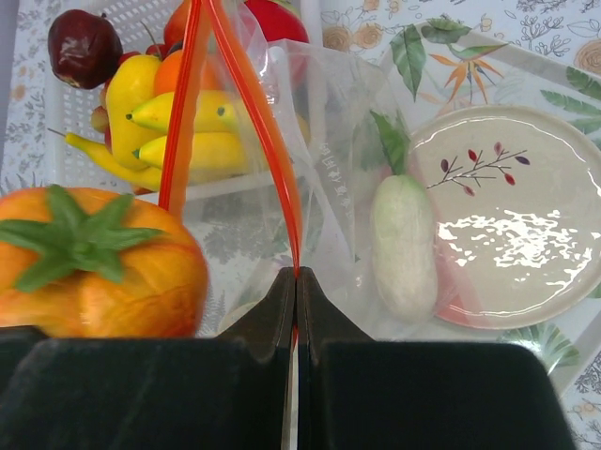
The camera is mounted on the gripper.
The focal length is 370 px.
Pixel (112, 311) sits 10.3 cm from the camera.
Of pixel (192, 270) and pixel (524, 217), the more distant from the viewpoint is pixel (524, 217).
Pixel (511, 229) lies at roughly 33.4 cm from the camera.
